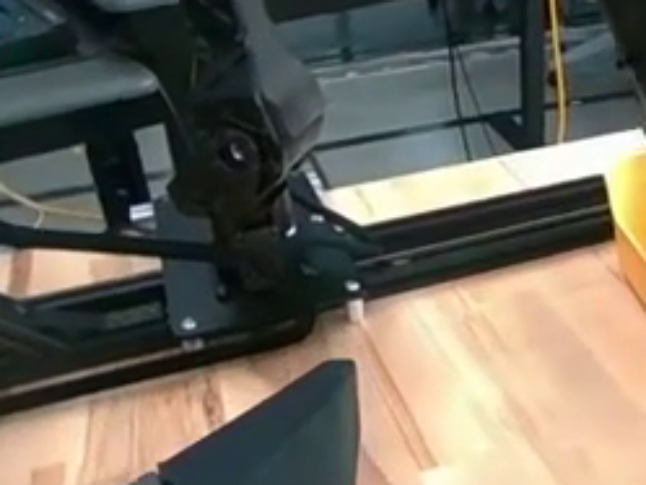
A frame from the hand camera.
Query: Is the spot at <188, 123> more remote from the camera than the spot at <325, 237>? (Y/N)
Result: N
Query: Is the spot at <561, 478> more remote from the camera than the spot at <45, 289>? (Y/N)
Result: N
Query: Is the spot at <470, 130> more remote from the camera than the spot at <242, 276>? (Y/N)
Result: Y
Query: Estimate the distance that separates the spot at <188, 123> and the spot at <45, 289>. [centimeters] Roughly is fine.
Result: about 21 centimeters
